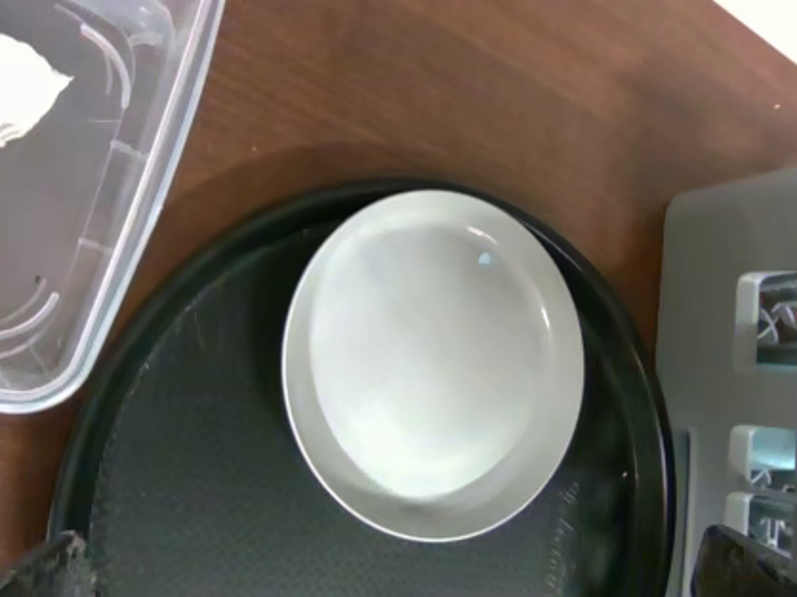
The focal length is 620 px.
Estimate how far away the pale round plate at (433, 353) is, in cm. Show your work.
True size ≈ 18.9 cm
Opposite edges: (432, 191), (432, 540)
Apparent size = 540 - 191 = 349 px
Depth = focal length · true size / apparent size = 620 · 18.9 / 349 = 33.6 cm
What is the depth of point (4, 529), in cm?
25.4
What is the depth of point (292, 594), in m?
0.31
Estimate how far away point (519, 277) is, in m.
0.38
